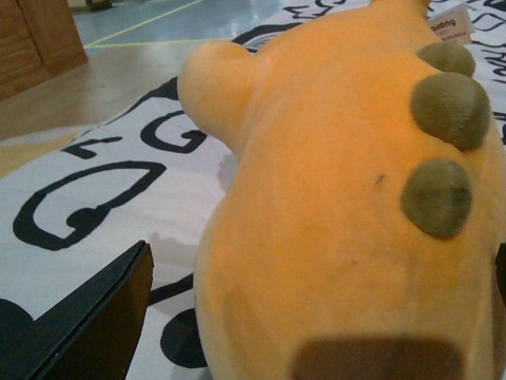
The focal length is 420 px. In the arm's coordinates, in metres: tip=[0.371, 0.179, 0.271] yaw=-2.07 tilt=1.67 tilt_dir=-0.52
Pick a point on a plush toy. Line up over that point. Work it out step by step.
Plush toy: at (348, 297)
Going straight down, the gripper lands at: (319, 257)
Gap right in the image: about 0.005 m
Gap up in the image: about -0.007 m
Image right, in the arm's axes = (cos(yaw), sin(yaw)) = (cos(-2.07), sin(-2.07)) = (-0.479, -0.878)
Image up, in the arm's axes = (-sin(yaw), cos(yaw)) = (0.878, -0.479)
Move = gap right * image right + gap up * image up = 0.005 * (-0.479, -0.878) + (-0.007) * (0.878, -0.479) = (-0.009, -0.001) m
New position = tip + move = (0.371, 0.179) + (-0.009, -0.001) = (0.362, 0.178) m
Distance to move = sqrt((-0.009)^2 + (-0.001)^2) = 0.009 m
Lined up to begin with (within 0.02 m)? 0.009 < 0.02, so yes
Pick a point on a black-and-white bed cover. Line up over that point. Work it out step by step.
Black-and-white bed cover: at (142, 177)
Going straight down, the gripper lands at: (319, 257)
Gap right in the image: about -0.117 m
Gap up in the image: about 0.179 m
Image right, in the arm's axes = (cos(yaw), sin(yaw)) = (cos(-2.07), sin(-2.07)) = (-0.479, -0.878)
Image up, in the arm's axes = (-sin(yaw), cos(yaw)) = (0.878, -0.479)
Move = gap right * image right + gap up * image up = -0.117 * (-0.479, -0.878) + 0.179 * (0.878, -0.479) = (0.213, 0.017) m
New position = tip + move = (0.371, 0.179) + (0.213, 0.017) = (0.584, 0.196) m
Distance to move = sqrt(0.213^2 + 0.017^2) = 0.214 m
Lined up to begin with (within 0.02 m)? 0.214 >= 0.02, so no
